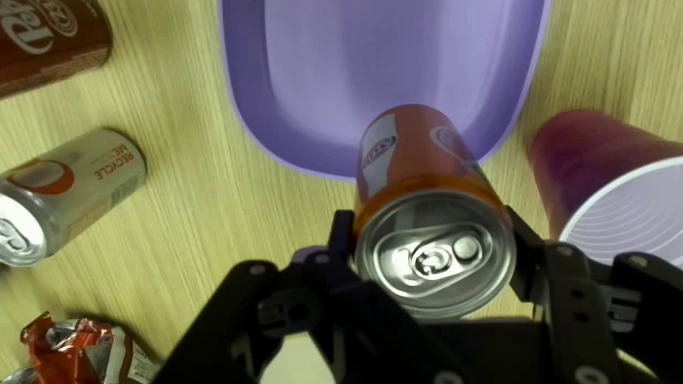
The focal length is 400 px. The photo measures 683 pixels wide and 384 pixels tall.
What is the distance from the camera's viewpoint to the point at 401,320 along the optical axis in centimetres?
8.4

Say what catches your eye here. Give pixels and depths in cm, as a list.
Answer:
- orange Fanta can (416, 148): 15.9 cm

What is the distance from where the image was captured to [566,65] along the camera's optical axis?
24.9cm

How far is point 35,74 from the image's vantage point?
0.229 meters

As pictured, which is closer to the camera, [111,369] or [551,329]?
[551,329]

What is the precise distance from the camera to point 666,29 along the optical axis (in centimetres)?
23.2

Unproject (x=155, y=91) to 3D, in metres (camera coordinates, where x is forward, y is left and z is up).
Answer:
(0.300, 0.138, 0.075)

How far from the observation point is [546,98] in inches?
10.24

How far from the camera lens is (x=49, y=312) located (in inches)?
17.50

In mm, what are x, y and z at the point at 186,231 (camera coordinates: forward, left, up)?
(361, 138, -35)

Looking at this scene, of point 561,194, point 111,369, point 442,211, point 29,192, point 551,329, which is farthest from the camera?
point 111,369

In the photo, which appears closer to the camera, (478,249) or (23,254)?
(478,249)

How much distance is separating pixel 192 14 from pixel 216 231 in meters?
0.177

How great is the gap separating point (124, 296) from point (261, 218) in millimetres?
189

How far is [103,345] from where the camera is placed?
0.401 m

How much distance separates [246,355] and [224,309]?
1.2cm

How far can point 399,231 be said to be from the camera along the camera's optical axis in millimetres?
138

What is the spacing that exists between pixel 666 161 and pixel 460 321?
11.8 centimetres
